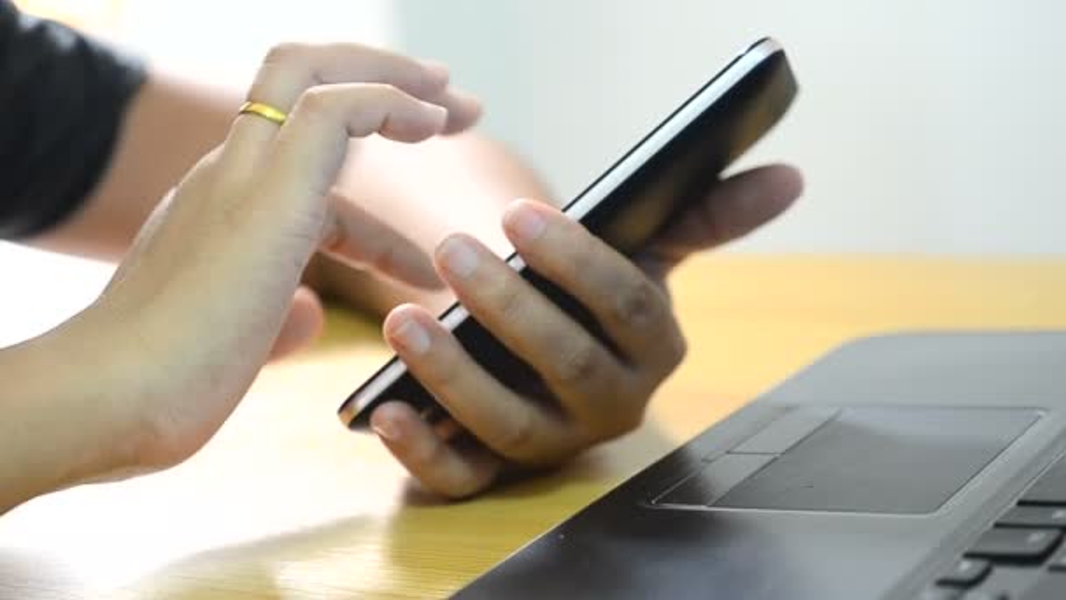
Question: i need the depth for the black smartphone seen at (x=623, y=211)
Answer: About 596 millimetres.

Question: How far back from the lens is the surface at (x=149, y=455)?
Answer: It's roughly 568 millimetres from the lens.

Question: Distance of the surface at (x=149, y=455) relative to the black smartphone seen at (x=623, y=211)?
Answer: That's roughly 129 millimetres.

Question: depth of the surface at (x=177, y=235)
Answer: The depth is 587 millimetres.

Question: Along the viewing direction, how far away is the surface at (x=28, y=450)?
Answer: It's roughly 546 millimetres from the lens.

Question: I'm wondering how far the surface at (x=742, y=202) is from the surface at (x=177, y=235).
Answer: Straight line: 159 millimetres.

Question: Give the depth of the surface at (x=742, y=202) relative to the camera.
Answer: Around 657 millimetres.

